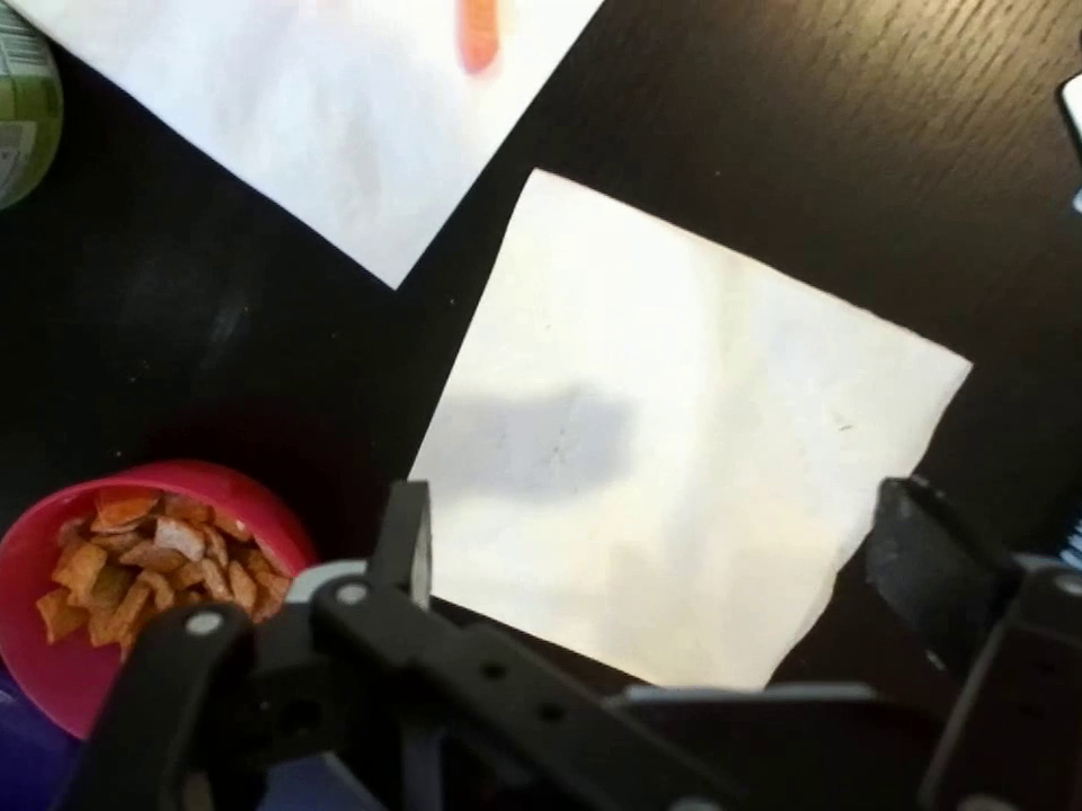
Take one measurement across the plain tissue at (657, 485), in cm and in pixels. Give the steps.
Physical size ≈ 17.1 cm
Opposite edges: (585, 655), (755, 260)
Size in pixels = √((755 − 585)² + (655 − 260)²) = 430 px
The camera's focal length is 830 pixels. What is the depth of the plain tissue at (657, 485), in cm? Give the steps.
Distance = focal length × physical size / size in pixels = 830 × 17.1 / 430 = 33.0 cm
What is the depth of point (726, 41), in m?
0.257
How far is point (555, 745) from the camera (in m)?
0.079
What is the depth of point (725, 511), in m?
0.313
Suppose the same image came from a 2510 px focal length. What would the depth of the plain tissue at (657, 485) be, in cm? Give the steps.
Distance = focal length × physical size / size in pixels = 2510 × 17.1 / 430 = 99.8 cm
